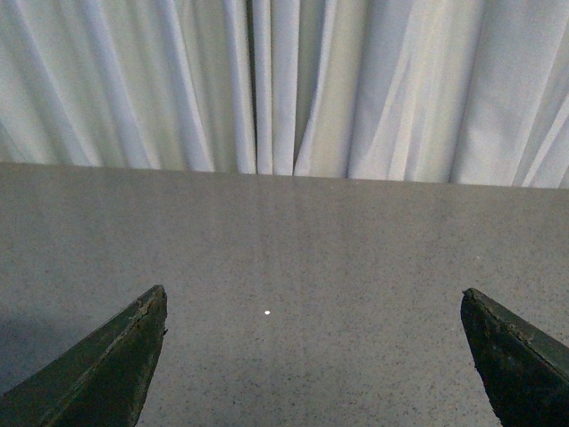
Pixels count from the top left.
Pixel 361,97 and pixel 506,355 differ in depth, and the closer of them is pixel 506,355.
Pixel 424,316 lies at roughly 393 millimeters from the camera.
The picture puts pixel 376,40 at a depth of 530 millimeters.
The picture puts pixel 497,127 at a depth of 572 millimeters.
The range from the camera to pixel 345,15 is 536 millimeters.
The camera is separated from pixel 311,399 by 314 millimeters.
